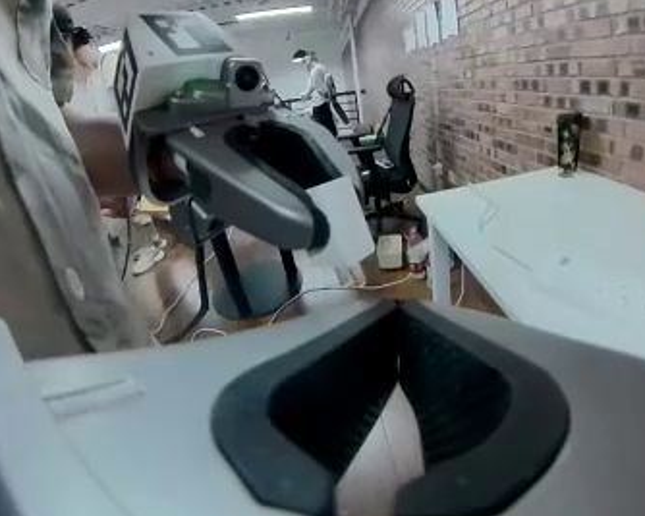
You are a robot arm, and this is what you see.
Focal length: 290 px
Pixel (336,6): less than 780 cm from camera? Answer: Yes.
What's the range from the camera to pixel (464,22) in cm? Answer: 100.7
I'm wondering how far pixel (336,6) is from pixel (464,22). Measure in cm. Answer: 333.0
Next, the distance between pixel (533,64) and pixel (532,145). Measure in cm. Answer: 32.5
